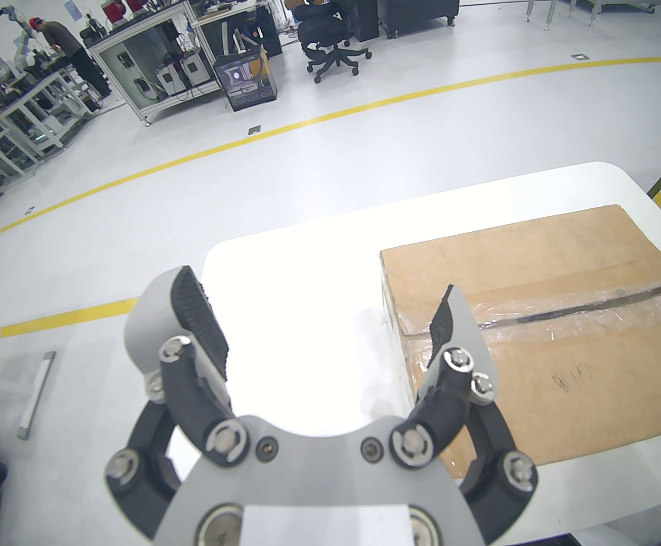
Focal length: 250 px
Q: What's the depth of the spot at column 219, row 63 in this frame?
A: 214.8 centimeters.
Q: Please report the distance between the lens and the spot at column 461, row 206.
A: 52.6 centimeters.
Q: The box at column 541, row 331 closer than 40 centimeters to the lens? True or false?
A: True.
Q: The spot at column 272, row 245 vs the spot at column 176, row 217, which is nearer the lens?
A: The spot at column 272, row 245.
